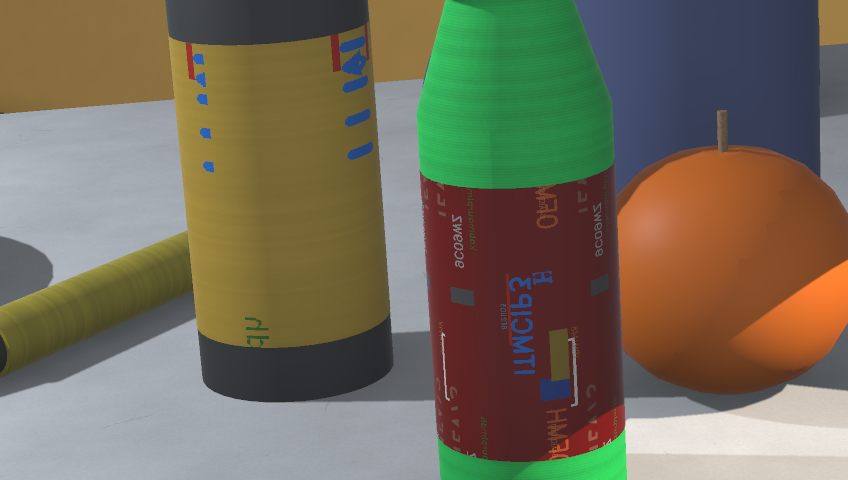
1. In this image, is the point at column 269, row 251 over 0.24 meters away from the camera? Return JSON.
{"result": true}
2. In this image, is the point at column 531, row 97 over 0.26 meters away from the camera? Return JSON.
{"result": true}
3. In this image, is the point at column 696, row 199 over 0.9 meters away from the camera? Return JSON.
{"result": false}
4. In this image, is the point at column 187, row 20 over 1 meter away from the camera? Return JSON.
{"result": false}
